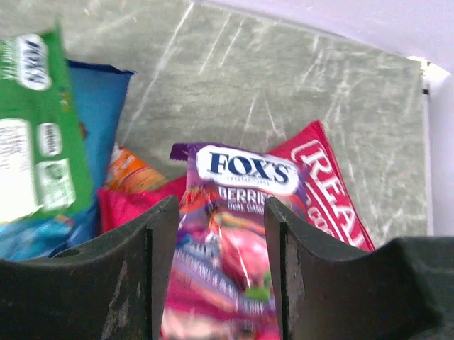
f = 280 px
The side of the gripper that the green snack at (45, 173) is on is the left.
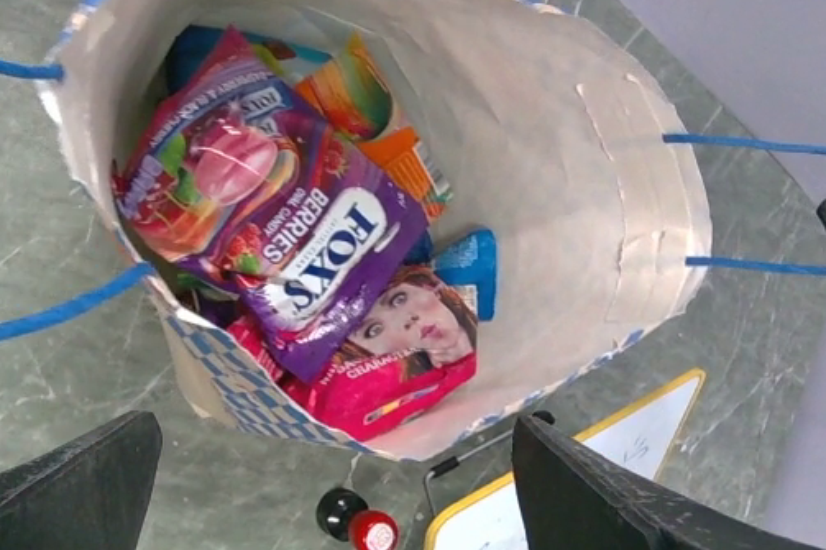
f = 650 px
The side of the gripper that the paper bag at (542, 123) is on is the right.
